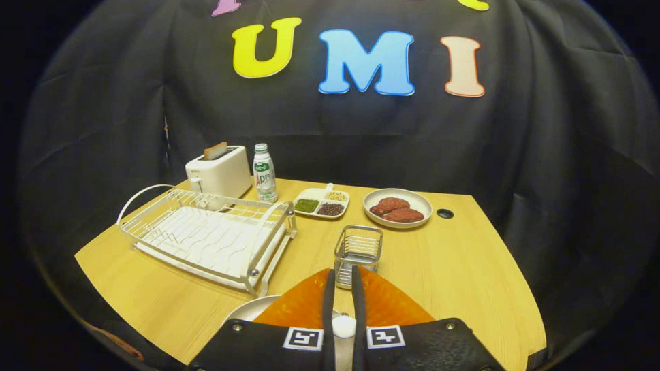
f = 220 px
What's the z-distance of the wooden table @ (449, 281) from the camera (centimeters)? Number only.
35.5
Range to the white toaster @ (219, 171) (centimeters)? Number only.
57.5
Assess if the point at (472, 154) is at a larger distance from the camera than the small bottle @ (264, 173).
yes
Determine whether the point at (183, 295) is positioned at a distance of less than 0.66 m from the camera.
yes
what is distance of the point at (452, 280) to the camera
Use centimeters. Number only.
35.6
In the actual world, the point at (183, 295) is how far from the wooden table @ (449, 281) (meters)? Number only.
0.522
